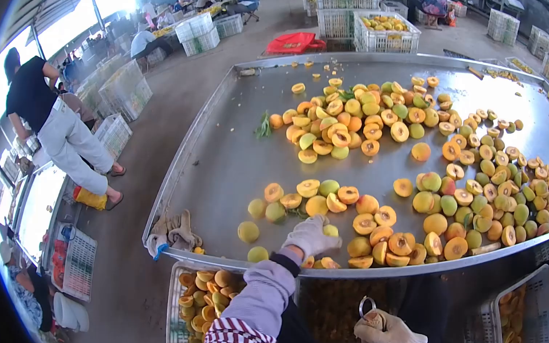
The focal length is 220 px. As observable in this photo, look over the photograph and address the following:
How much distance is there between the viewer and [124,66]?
6.511 ft

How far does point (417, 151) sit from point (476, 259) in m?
0.396

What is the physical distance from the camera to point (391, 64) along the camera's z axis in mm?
1001

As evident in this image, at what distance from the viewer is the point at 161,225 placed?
684 millimetres

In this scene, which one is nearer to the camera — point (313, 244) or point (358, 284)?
point (313, 244)

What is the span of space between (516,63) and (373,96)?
7.749 feet

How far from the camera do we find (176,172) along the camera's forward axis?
817 mm

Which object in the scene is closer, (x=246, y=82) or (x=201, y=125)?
(x=201, y=125)

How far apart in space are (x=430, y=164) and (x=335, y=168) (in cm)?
32.8

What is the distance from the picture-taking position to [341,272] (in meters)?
0.450

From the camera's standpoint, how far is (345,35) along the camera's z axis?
5.186 ft

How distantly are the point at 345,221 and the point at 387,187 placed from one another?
6.27 inches

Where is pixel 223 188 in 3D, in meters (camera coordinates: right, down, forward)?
(-0.179, 0.059, 0.763)

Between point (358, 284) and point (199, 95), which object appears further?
point (199, 95)

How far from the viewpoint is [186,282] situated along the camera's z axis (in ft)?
2.449

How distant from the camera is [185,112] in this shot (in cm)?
192.5

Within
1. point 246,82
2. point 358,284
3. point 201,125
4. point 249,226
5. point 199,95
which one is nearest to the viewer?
point 249,226

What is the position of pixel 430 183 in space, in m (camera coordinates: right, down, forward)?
(0.422, 0.039, 0.500)

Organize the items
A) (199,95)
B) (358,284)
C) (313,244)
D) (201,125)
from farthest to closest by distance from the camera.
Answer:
(199,95) → (201,125) → (358,284) → (313,244)

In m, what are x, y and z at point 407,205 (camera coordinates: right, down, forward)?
(0.373, 0.103, 0.550)

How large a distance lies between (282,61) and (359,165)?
808 millimetres

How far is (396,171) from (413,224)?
0.185m

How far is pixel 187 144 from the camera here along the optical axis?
892mm
